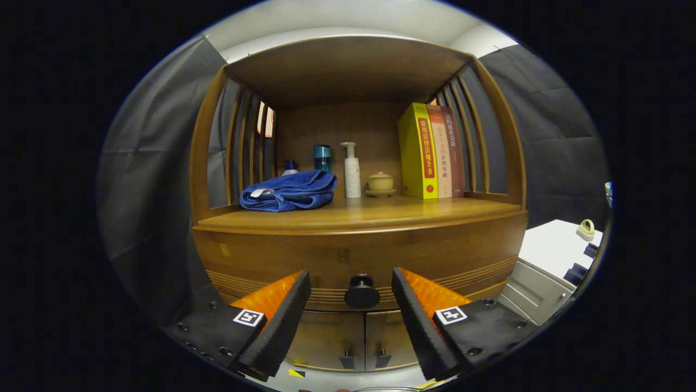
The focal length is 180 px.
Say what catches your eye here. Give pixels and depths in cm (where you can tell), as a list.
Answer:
- top shelf (348, 65)
- pale ceiling (353, 19)
- wooden cabinet (359, 256): 22.9 cm
- white table (552, 247)

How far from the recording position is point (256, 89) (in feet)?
1.389

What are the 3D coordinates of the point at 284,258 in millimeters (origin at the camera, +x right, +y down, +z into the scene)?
(-102, 101, 230)

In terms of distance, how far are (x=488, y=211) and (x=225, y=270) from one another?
0.483 metres

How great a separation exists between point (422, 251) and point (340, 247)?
0.387 feet

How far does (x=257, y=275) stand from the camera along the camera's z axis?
23.3 centimetres

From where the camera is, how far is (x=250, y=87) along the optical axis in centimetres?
40.4

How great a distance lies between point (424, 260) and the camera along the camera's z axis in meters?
0.231

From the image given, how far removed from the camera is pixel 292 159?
2.239ft

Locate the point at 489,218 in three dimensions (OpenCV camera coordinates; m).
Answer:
(0.229, 0.038, 0.225)

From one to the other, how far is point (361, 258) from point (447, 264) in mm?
141

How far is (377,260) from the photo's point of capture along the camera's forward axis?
0.755 ft

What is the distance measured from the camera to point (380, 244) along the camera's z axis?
0.228m

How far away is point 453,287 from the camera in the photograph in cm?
23.4

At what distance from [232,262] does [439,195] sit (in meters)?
0.531
